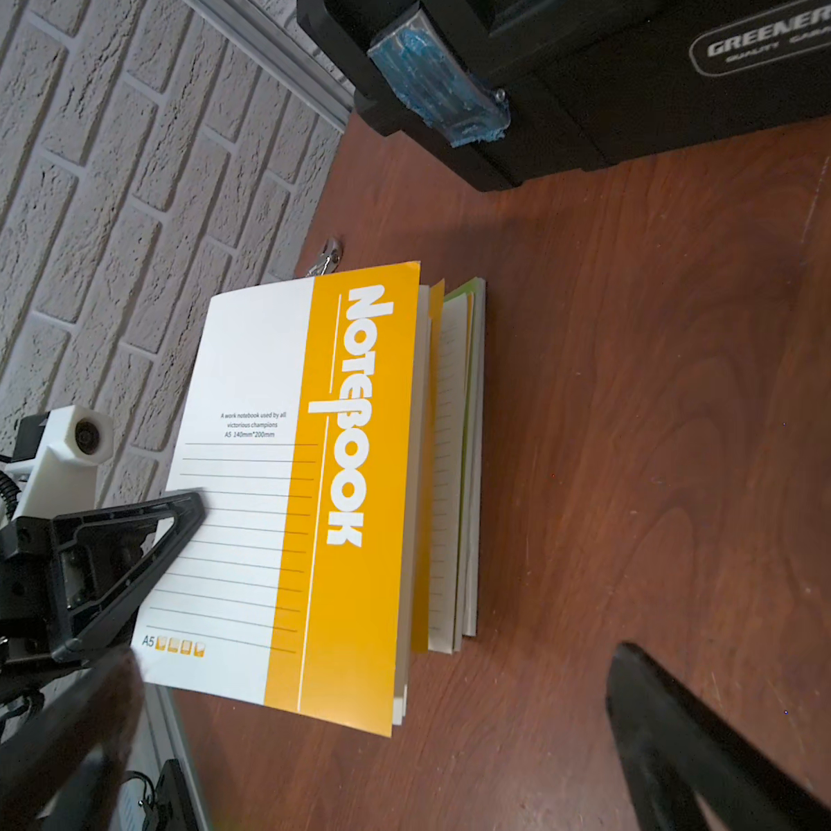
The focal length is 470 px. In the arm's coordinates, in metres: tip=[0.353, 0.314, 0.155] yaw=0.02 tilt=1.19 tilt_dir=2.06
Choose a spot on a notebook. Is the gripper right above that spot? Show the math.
Notebook: pixel (287, 613)
Where the gripper would land: (663, 685)
Error right in the picture: about -0.124 m
Error up in the picture: about 0.026 m
Picture right, in the arm's axes = (cos(yaw), sin(yaw)) = (cos(0.02), sin(0.02)) = (1.000, 0.020)
Picture up, in the arm's axes = (-sin(yaw), cos(yaw)) = (-0.020, 1.000)
Move = error right * picture right + error up * picture up = -0.124 * (1.000, 0.020) + 0.026 * (-0.020, 1.000) = (-0.125, 0.024) m
Goal = tip + move = (0.353, 0.314) + (-0.125, 0.024) = (0.228, 0.338) m
Length of the move = sqrt((-0.125)^2 + 0.024^2) = 0.127 m
Lined up (within 0.02 m)? 0.127 >= 0.02, so no
